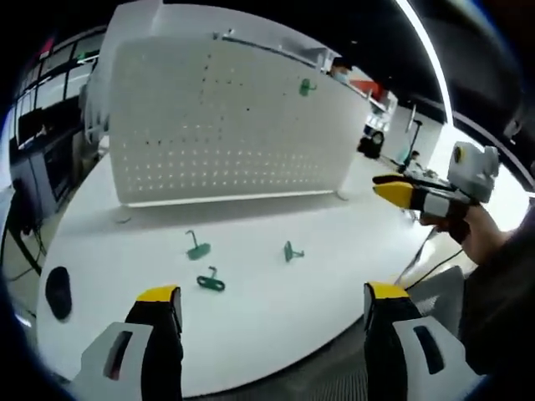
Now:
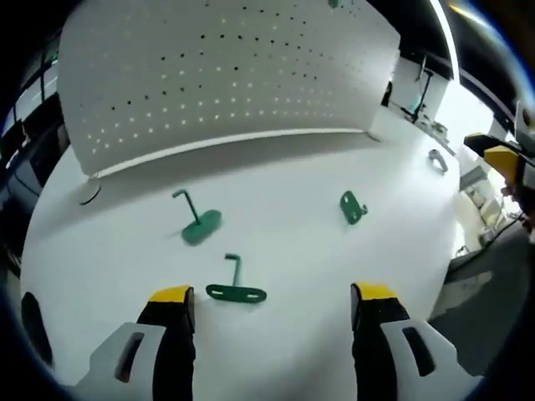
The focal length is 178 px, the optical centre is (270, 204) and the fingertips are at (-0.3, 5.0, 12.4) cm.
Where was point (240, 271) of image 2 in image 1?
[215, 276]
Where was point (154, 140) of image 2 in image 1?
[173, 192]
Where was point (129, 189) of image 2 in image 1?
[153, 222]
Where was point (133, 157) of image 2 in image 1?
[157, 200]
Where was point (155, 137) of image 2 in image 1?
[174, 190]
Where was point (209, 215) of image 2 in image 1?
[203, 245]
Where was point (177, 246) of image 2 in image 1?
[181, 260]
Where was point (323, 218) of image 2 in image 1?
[270, 256]
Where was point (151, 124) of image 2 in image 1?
[172, 182]
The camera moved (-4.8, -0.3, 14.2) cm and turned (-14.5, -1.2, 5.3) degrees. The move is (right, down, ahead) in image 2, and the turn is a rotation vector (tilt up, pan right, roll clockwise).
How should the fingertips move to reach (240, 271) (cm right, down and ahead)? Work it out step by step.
Same point in image 1: (215, 276)
Lens distortion: too large to triangulate
Estimated depth ~ 14.2 cm
Right of the camera ~ -2.5 cm
Down from the camera ~ 5.7 cm
From the fingertips = (right, down, depth) - fingertips = (-2.5, 5.7, 14.2) - (-0.3, 5.0, 12.4) = (-2.2, 0.7, 1.8) cm
Would the fingertips close on that exact spot? no
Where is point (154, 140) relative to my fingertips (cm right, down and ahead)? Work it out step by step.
Same point in image 1: (173, 192)
Lens distortion: too large to triangulate
Estimated depth ~ 21.2 cm
Right of the camera ~ -17.3 cm
Down from the camera ~ -9.5 cm
From the fingertips = (right, down, depth) - fingertips = (-17.3, -9.5, 21.2) - (-0.3, 5.0, 12.4) = (-17.0, -14.5, 8.8) cm
Would the fingertips close on that exact spot? no
